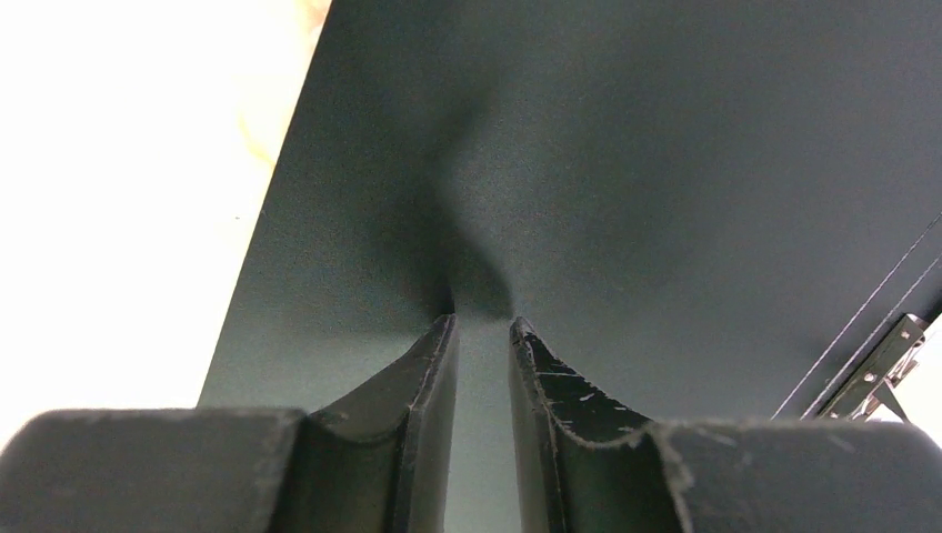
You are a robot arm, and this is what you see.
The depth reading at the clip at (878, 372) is 21.6 cm.
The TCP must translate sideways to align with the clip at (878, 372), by 18.2 cm to the right.
